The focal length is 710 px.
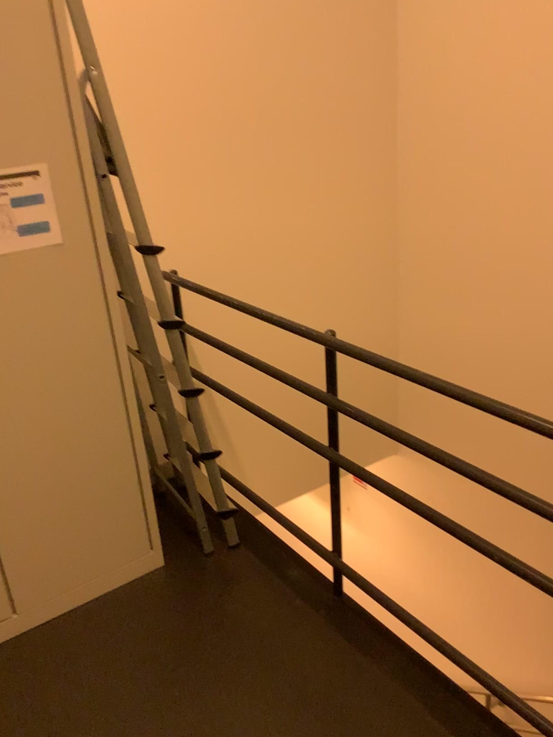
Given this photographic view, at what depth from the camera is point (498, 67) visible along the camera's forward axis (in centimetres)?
264

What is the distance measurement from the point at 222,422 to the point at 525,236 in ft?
4.87

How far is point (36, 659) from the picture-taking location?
82.6 inches

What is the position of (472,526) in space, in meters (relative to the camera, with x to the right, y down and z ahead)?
(0.86, 0.69, 3.12)

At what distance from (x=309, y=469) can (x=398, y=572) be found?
0.93 m

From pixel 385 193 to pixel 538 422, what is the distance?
2.09m

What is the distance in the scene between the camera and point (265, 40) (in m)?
2.69

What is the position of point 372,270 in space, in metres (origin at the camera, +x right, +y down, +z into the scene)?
(0.46, -0.47, 3.37)

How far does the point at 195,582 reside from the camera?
2.36m

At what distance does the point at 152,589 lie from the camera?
92.3 inches

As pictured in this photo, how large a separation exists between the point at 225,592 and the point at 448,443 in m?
1.46

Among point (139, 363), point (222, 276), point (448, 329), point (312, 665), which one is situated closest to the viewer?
point (312, 665)

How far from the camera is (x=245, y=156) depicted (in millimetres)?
2790

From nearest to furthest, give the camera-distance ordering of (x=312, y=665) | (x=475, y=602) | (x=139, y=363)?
(x=312, y=665) → (x=139, y=363) → (x=475, y=602)

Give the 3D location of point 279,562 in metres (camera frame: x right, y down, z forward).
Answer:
(0.01, 0.67, 2.43)

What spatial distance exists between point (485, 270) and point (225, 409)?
1.25 m

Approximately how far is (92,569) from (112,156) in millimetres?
1298

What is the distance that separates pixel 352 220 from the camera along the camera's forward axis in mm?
3198

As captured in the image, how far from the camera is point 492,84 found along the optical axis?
8.79 ft

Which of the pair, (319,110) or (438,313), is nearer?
(319,110)

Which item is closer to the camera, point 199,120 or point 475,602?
point 199,120

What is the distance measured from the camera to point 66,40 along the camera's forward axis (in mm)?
1803

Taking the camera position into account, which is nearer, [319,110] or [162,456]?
[162,456]
